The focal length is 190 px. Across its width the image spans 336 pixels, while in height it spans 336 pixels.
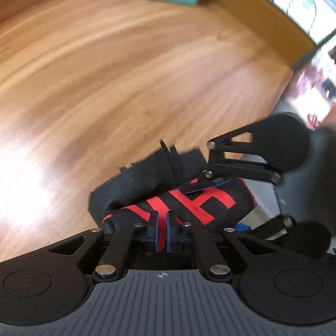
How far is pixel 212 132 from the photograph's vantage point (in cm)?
28.6

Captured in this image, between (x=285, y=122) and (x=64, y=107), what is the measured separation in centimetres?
25.6

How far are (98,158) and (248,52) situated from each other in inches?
18.23

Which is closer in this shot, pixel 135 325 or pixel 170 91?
pixel 135 325

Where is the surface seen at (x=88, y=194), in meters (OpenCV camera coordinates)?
(-0.092, 0.030, 0.209)

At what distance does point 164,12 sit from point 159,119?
1.112 ft

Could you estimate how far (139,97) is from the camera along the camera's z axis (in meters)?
0.268

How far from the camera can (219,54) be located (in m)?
0.364

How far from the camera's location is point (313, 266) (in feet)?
0.169

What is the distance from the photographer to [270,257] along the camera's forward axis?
0.205 feet

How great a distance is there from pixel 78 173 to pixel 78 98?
11.0 cm

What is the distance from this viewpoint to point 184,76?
307mm

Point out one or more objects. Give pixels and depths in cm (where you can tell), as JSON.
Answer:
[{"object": "bench", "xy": [80, 90], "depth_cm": 24.3}, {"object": "wooden tabletop", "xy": [132, 85], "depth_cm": 27.0}, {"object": "folded bag", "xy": [183, 202]}]

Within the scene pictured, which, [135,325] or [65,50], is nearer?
[135,325]

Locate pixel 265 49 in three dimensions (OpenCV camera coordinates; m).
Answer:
(0.307, -0.371, 0.464)

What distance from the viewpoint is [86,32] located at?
281mm

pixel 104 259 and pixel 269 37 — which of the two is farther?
pixel 269 37

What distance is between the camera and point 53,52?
24.8 cm
